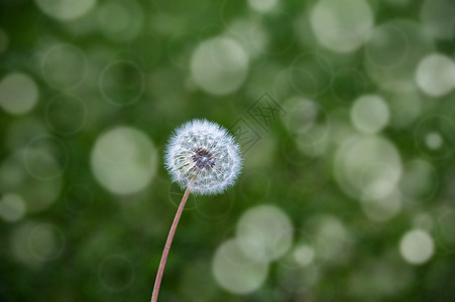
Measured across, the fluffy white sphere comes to 44 mm.
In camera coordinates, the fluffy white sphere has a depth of 386 mm.
